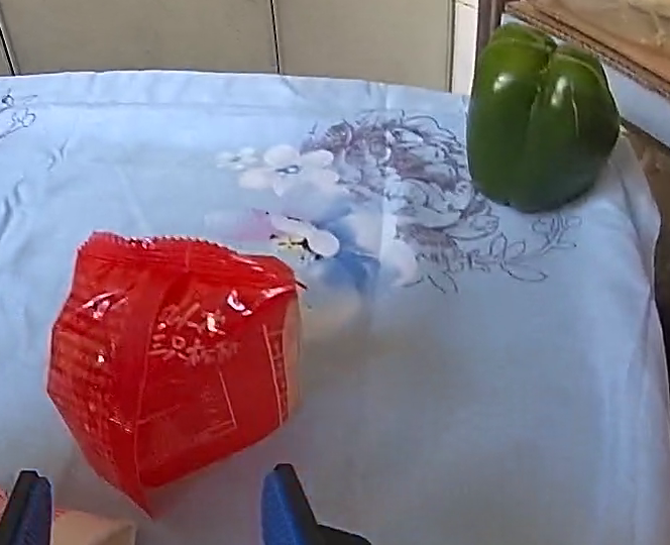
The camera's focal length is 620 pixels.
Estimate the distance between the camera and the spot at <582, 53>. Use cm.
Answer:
About 27.8 cm.
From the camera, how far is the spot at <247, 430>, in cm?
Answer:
About 19.6 cm.
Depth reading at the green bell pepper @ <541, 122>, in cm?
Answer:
About 27.5 cm.
